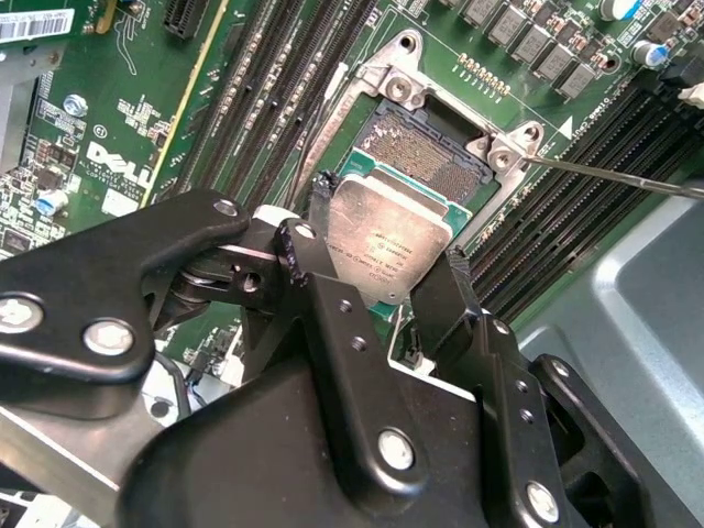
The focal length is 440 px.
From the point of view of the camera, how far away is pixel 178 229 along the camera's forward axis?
0.296 ft

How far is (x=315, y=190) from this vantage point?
0.138m

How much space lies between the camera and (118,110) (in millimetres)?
162

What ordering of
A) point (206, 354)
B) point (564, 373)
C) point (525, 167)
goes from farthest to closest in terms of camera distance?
point (206, 354)
point (525, 167)
point (564, 373)

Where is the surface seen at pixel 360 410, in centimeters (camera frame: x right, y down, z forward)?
(0.1, 2.2, 6.5)

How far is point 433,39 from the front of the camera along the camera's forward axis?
14.5cm

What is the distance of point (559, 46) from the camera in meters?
0.139

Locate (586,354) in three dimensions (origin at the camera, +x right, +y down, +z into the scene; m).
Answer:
(0.094, 0.037, 0.172)

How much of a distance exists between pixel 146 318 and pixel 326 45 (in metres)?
0.116

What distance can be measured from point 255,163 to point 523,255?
0.385 feet

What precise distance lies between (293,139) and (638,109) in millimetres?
125

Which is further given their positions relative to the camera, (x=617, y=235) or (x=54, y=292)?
(x=617, y=235)

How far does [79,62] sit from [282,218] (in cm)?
9.9

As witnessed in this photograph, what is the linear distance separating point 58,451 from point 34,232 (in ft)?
0.581

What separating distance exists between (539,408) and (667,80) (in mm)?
115

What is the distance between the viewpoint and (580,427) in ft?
0.325

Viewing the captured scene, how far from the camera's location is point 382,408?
0.067m

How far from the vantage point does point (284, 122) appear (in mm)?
161

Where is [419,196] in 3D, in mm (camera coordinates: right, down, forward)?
(22, -21, 142)

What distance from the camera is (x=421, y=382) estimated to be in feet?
0.291

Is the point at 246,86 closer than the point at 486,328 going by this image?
No

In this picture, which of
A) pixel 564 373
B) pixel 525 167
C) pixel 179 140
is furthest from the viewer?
pixel 525 167

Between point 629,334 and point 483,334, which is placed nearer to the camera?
point 483,334
